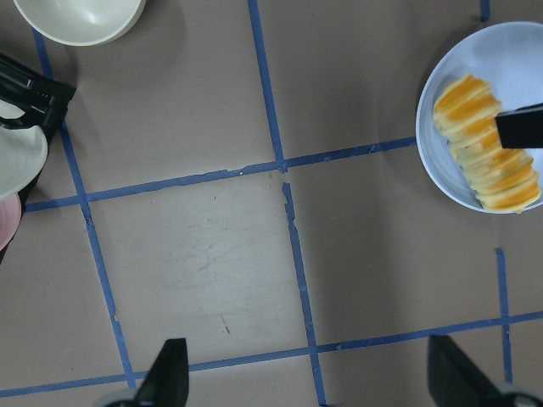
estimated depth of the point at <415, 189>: 460mm
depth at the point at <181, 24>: 430mm
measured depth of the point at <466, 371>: 118mm
